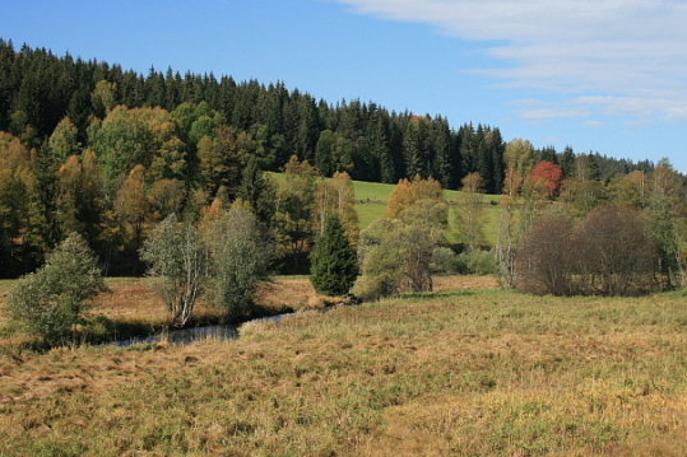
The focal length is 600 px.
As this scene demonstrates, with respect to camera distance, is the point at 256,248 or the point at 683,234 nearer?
the point at 256,248

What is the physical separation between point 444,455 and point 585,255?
39868 millimetres

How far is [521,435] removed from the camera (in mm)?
11309

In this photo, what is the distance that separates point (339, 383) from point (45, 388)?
323 inches

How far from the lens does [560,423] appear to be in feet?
39.4

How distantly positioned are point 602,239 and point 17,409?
41976 millimetres

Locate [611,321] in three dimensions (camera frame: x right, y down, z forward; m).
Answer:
(13.75, 4.78, 30.24)

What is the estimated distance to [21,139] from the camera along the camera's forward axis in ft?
267

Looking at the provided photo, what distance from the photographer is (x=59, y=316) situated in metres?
26.1

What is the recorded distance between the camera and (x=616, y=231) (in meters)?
45.7

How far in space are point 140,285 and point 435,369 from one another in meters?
38.4

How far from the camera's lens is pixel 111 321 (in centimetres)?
3130

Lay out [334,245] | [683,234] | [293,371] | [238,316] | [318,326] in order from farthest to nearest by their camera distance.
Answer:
[683,234] → [334,245] → [238,316] → [318,326] → [293,371]

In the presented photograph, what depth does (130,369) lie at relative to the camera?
20.0 m

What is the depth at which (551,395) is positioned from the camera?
14.5 m

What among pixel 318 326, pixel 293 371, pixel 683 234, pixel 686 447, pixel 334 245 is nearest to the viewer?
pixel 686 447

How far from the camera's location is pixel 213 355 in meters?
22.7

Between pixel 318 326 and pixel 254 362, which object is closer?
pixel 254 362

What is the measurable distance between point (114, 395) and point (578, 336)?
1828 cm

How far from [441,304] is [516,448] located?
3024 centimetres

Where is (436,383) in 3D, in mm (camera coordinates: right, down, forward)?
(2681, 4480, 17135)

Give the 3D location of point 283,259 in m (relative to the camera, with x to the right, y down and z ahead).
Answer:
(-6.88, 3.55, 69.61)
